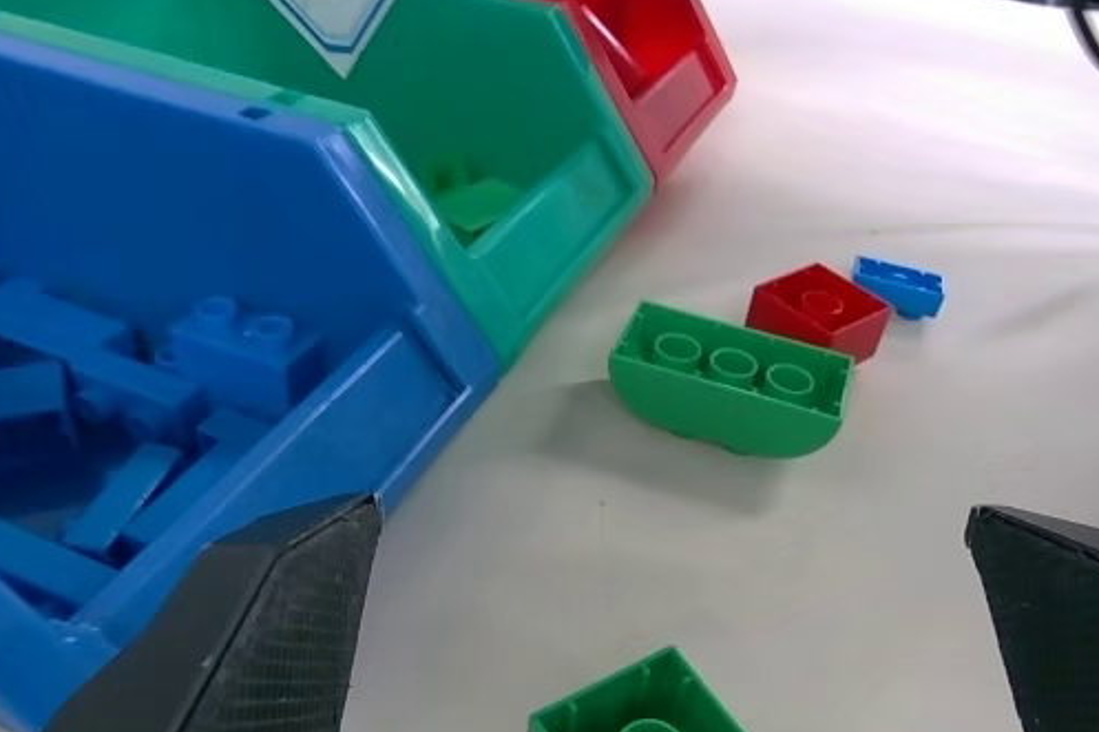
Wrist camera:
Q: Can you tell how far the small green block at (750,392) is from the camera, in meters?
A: ~0.220 meters
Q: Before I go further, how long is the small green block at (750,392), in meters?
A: ~0.061 meters
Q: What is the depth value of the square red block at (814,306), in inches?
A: ~10.5 inches
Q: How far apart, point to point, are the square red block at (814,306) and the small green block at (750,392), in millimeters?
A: ~61 millimeters
